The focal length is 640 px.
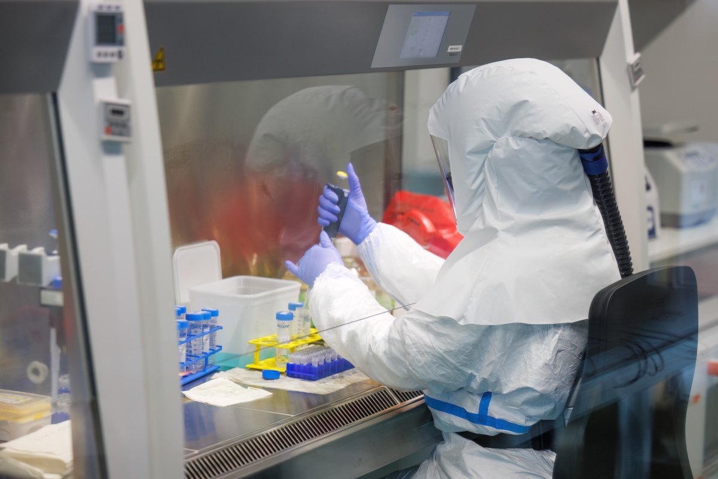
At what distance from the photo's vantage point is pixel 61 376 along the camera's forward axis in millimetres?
911

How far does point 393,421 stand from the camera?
1.33m

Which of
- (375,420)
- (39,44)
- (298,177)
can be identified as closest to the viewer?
(39,44)

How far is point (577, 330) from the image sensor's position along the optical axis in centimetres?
117

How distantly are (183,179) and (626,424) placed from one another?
3.51 ft

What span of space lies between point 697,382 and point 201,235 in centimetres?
123

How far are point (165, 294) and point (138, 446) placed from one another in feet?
0.70

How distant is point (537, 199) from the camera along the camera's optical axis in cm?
112

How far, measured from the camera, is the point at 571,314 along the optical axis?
113 cm

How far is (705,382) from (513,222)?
3.09 ft

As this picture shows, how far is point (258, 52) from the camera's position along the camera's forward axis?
3.49 ft

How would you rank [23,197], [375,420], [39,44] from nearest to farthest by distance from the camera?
[39,44] < [23,197] < [375,420]

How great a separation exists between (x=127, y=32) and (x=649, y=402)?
3.62 ft

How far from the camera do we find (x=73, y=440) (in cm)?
92

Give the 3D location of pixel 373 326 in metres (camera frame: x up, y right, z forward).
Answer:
(-0.16, 0.03, 1.21)

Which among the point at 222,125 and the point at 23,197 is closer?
the point at 23,197

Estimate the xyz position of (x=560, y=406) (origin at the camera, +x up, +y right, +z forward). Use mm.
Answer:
(-306, 369, 1178)

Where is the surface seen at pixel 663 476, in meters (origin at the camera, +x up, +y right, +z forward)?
(-0.46, 0.59, 1.24)

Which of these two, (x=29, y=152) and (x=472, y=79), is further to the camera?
(x=472, y=79)

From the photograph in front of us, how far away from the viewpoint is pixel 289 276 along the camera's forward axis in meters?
1.62

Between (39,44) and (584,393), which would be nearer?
(39,44)

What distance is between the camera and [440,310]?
3.61ft

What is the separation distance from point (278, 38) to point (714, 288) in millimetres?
1968
